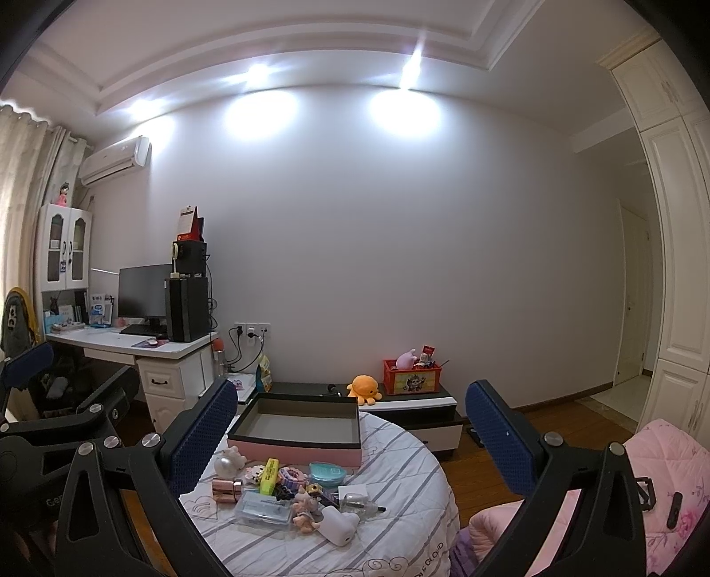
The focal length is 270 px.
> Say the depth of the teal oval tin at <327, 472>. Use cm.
42.8 centimetres
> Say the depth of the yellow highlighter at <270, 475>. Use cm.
40.2 centimetres
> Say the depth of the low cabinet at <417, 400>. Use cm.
145.7 centimetres
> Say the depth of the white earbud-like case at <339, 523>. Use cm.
29.1 centimetres
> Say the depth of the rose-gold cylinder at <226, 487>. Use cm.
34.2 centimetres
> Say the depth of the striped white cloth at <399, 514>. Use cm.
33.7 centimetres
